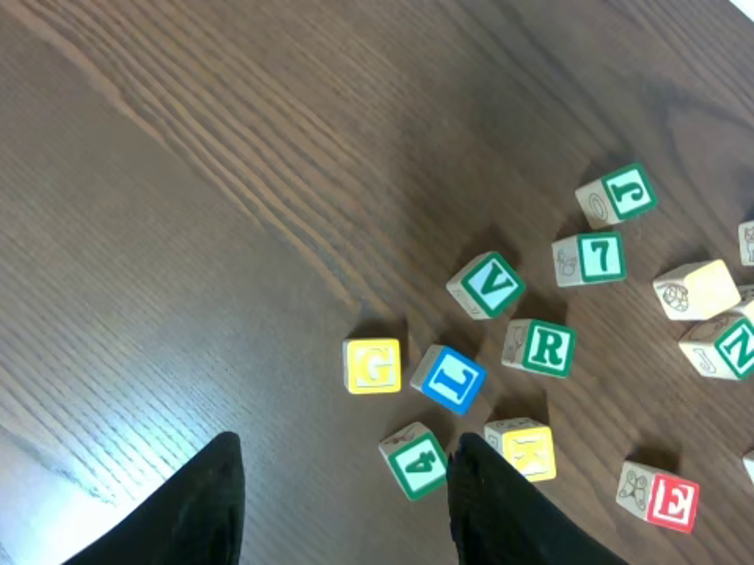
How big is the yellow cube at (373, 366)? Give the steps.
Real size ≈ 3.1 cm
Opposite edges: (344, 366), (399, 366)
Apparent size = 399 − 344 = 55 px
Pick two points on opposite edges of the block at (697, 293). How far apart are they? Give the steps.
Real size ≈ 3.5 cm
Opposite edges: (685, 266), (709, 317)
Apparent size = √((709 − 685)² + (317 − 266)²) = 56 px
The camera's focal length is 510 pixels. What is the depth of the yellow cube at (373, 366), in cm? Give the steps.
Distance = focal length × real size ÷ apparent size = 510 × 3.1 ÷ 55 = 28.7 cm
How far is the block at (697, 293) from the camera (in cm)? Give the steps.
Distance = focal length × real size ÷ apparent size = 510 × 3.5 ÷ 56 = 31.9 cm
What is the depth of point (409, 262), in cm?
32.9
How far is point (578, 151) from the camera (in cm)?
34.6
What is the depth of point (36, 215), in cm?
31.0
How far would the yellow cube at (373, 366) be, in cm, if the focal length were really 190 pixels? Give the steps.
Distance = focal length × real size ÷ apparent size = 190 × 3.1 ÷ 55 = 10.7 cm
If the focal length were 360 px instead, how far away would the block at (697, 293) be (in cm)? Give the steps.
Distance = focal length × real size ÷ apparent size = 360 × 3.5 ÷ 56 = 22.5 cm
